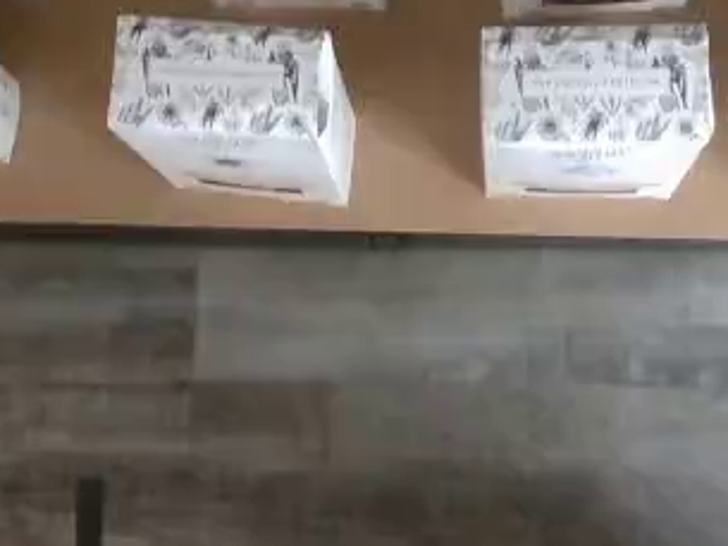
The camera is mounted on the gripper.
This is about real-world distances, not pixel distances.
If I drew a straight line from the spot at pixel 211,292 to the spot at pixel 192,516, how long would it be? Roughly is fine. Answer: Approximately 16 centimeters
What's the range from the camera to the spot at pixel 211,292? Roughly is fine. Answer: Approximately 105 centimeters
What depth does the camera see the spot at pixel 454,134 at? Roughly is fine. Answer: Approximately 98 centimeters
